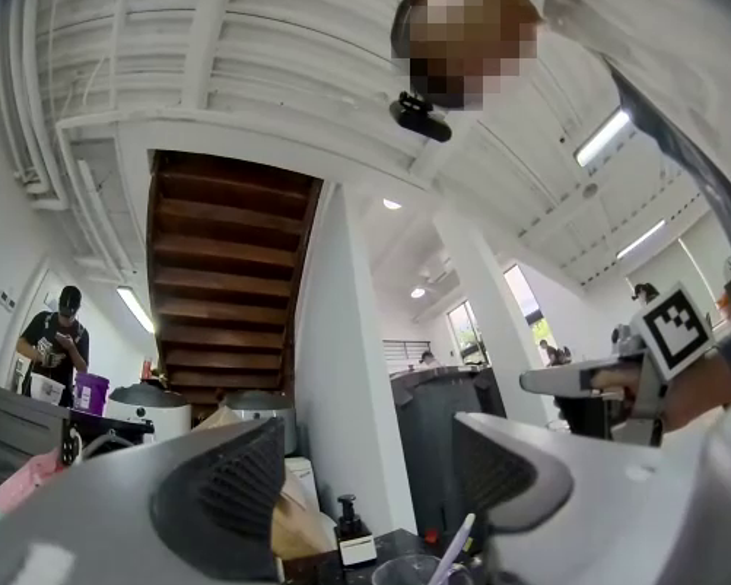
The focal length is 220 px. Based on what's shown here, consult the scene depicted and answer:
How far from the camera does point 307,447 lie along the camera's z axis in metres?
1.578

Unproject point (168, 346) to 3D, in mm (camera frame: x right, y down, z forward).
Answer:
(-1872, 471, 1641)

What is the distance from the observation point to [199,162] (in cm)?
130.1

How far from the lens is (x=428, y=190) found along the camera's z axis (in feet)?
5.481

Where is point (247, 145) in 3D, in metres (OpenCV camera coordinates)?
(-0.724, -0.926, 1.153)

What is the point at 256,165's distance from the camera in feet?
5.058

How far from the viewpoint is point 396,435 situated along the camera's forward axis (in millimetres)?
697

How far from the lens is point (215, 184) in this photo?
52.32 inches

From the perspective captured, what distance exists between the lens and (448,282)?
711.0 centimetres

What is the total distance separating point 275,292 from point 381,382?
1.344m

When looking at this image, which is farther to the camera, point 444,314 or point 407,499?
point 444,314

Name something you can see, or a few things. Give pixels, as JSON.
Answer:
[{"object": "pale toothbrush", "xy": [445, 571]}, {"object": "person", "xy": [50, 345]}]

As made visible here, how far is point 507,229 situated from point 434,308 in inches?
223.43

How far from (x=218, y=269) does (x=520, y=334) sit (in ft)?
7.242

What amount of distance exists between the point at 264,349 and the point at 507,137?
115.93 inches

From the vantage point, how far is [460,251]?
5.050 ft

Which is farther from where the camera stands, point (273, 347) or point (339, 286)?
point (273, 347)

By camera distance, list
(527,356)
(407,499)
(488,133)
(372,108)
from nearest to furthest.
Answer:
(407,499) → (527,356) → (372,108) → (488,133)
